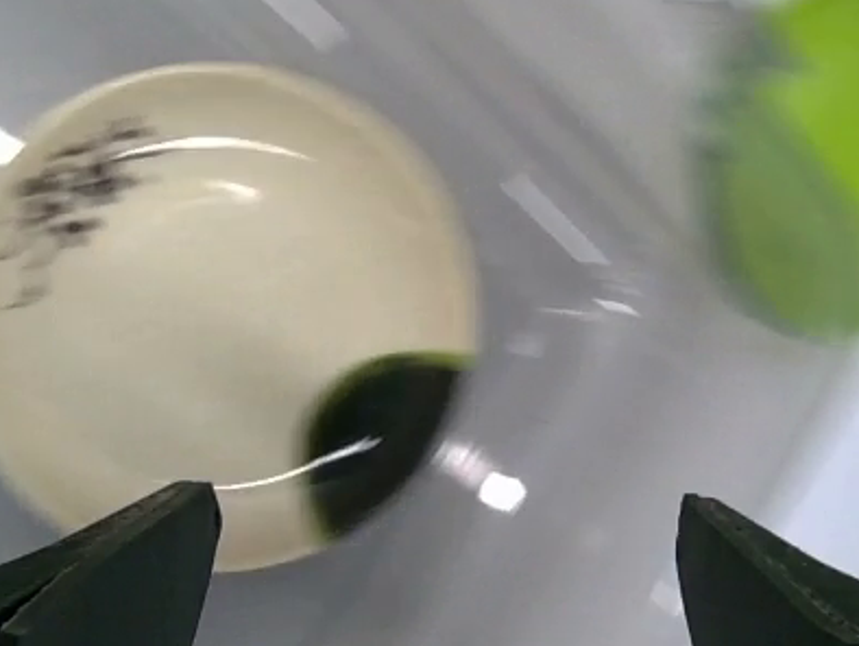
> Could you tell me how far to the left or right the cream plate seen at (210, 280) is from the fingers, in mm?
77 millimetres to the left
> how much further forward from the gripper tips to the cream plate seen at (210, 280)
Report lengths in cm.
11.7 centimetres
